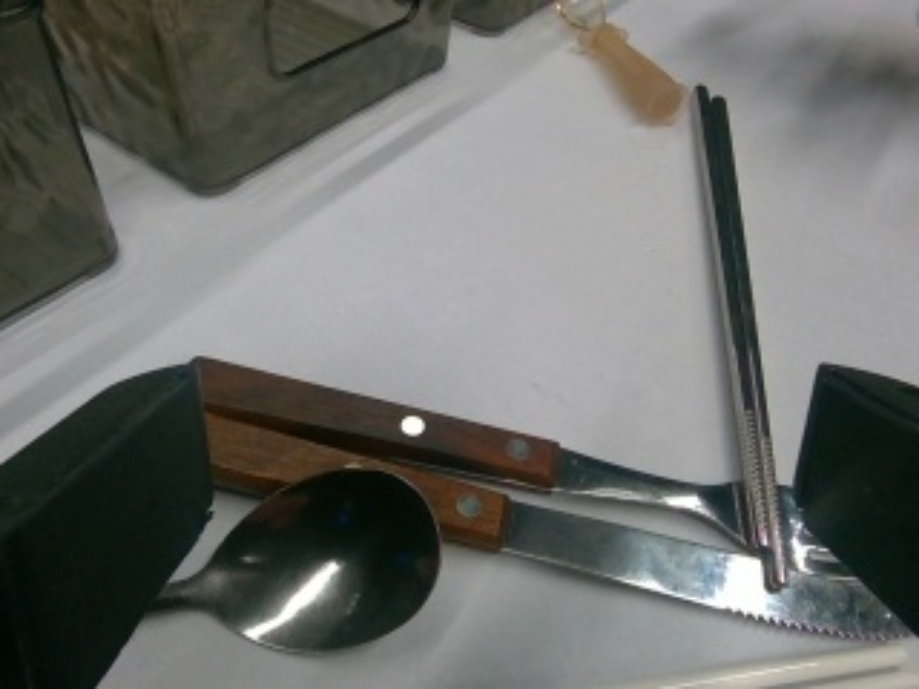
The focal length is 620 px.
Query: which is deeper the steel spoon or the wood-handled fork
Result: wood-handled fork
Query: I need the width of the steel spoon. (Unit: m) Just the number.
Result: 0.045
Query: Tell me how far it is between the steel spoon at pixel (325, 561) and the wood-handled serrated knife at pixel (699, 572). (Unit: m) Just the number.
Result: 0.086
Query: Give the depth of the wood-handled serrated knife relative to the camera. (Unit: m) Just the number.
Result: 0.144
